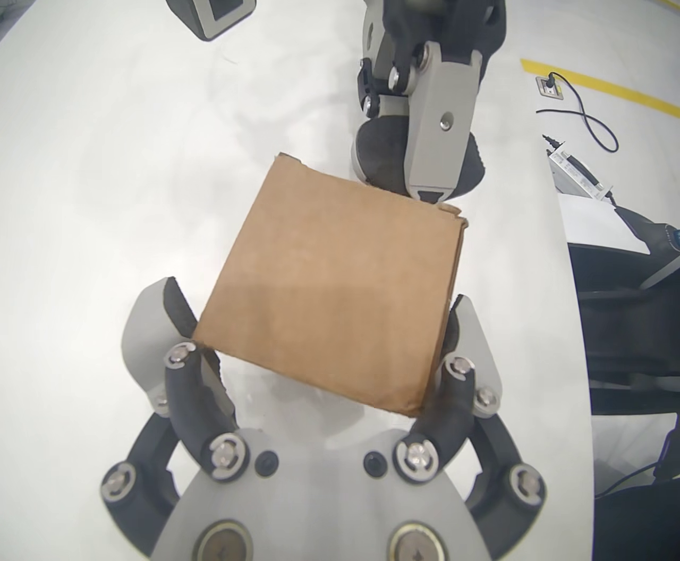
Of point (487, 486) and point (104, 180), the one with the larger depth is point (104, 180).
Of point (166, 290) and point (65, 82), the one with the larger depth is point (65, 82).
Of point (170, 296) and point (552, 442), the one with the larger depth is point (552, 442).
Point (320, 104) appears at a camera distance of 22cm.
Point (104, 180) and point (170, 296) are 17cm apart.
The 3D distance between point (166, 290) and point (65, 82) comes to 29cm.
